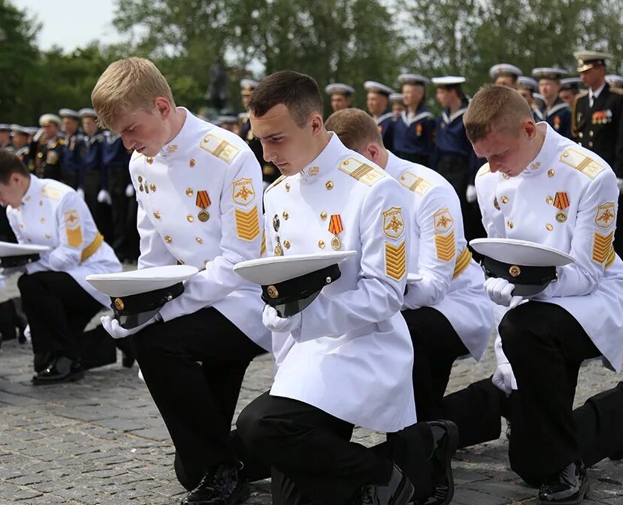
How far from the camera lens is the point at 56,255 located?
837cm

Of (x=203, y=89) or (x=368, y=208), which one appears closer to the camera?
(x=368, y=208)

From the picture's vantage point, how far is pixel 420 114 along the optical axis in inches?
557

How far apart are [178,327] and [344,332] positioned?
0.86 meters

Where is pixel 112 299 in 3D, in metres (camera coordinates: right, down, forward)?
(-0.79, 0.19, 4.63)

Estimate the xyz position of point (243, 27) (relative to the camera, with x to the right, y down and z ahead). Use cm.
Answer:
(-293, -977, 5071)

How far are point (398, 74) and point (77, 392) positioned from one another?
40.7 metres

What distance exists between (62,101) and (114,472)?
193ft

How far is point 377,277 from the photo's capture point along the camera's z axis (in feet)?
14.1

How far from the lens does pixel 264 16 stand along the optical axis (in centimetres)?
4995

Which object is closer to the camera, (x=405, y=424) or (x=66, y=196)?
(x=405, y=424)

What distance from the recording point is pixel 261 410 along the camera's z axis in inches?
169

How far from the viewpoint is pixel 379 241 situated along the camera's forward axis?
14.2 ft

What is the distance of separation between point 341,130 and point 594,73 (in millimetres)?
7358

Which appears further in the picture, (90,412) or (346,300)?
(90,412)

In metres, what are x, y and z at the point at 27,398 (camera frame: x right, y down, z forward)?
(-1.85, 0.95, 7.64)

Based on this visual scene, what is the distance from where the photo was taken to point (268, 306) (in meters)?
4.28

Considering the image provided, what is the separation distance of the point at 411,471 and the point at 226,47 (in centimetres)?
4783

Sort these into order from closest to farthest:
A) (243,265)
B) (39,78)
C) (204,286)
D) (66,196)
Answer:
(243,265) → (204,286) → (66,196) → (39,78)

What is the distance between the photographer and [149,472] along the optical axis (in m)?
5.48

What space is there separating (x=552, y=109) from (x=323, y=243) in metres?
9.50

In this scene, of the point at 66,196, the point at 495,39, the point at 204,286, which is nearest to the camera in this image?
the point at 204,286

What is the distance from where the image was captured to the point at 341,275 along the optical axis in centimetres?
433
